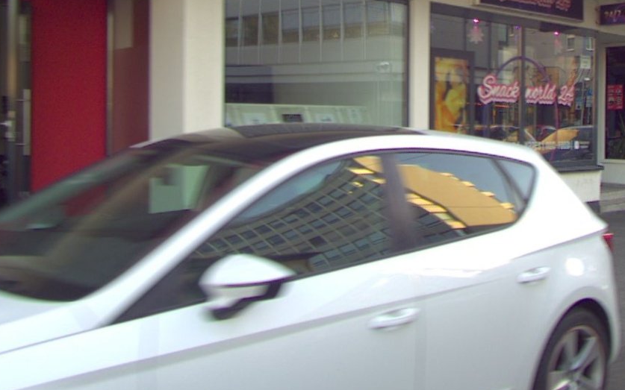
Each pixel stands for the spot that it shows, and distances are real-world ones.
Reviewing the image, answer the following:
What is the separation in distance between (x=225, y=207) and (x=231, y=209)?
0.03 metres

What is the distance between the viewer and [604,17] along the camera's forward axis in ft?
36.2

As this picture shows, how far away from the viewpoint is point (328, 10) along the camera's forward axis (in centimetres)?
992

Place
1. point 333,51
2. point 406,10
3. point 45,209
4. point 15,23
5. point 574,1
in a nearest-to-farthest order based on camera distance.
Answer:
point 45,209 < point 15,23 < point 406,10 < point 333,51 < point 574,1

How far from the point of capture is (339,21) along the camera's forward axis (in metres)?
9.74

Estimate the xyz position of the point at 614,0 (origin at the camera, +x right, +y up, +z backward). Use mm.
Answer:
(4570, 2823, -10840)

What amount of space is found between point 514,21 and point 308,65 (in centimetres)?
289

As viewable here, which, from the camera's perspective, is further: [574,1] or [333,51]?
[574,1]

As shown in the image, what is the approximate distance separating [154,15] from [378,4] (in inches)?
123

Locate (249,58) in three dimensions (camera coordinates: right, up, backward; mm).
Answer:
(-977, 2048, -11448)

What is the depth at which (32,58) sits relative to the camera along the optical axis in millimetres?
7855

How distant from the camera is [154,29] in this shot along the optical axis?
7226 mm

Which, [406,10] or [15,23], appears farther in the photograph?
[406,10]

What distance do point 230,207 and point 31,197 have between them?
3.35ft

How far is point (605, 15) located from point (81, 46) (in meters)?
7.71

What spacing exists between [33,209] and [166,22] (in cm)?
436

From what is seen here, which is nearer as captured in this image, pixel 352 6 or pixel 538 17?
pixel 352 6

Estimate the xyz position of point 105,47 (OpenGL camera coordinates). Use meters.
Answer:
(-2.33, 1.60, -8.32)

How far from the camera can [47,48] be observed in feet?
26.0

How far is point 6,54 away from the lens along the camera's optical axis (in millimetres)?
7717

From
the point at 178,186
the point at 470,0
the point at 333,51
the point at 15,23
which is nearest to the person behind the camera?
the point at 178,186

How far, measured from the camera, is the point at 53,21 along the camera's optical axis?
7.92 m

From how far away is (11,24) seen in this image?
7751 millimetres
